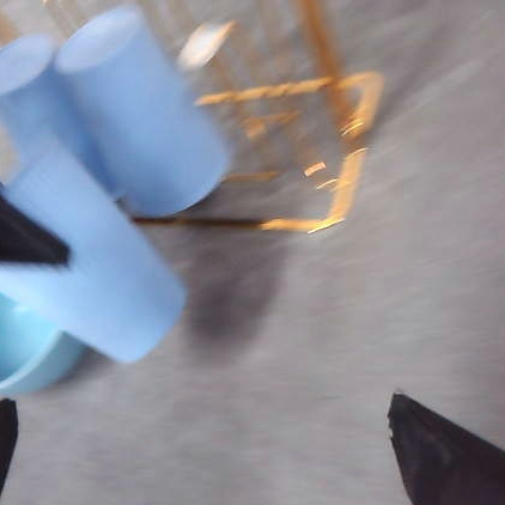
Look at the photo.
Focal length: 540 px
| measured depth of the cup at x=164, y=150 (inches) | 13 |
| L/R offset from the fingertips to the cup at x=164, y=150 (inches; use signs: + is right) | -1 |
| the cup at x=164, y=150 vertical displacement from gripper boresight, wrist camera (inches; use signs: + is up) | 1 |
